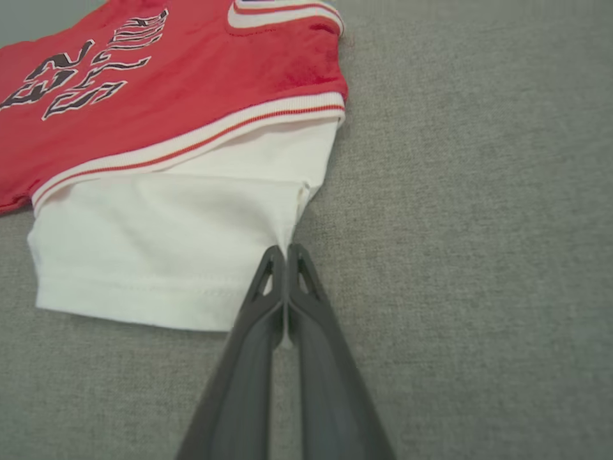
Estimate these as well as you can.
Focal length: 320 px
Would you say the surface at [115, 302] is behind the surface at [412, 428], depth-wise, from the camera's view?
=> yes
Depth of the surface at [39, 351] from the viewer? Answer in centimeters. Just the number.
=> 12.3
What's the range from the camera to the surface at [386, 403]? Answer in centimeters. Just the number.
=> 9.7
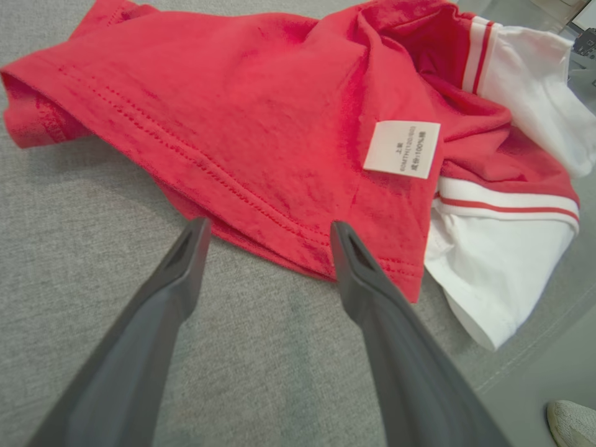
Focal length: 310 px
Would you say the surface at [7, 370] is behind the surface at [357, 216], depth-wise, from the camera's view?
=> no
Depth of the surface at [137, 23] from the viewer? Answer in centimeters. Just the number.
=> 11.7
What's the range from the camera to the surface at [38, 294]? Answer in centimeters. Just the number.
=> 9.4
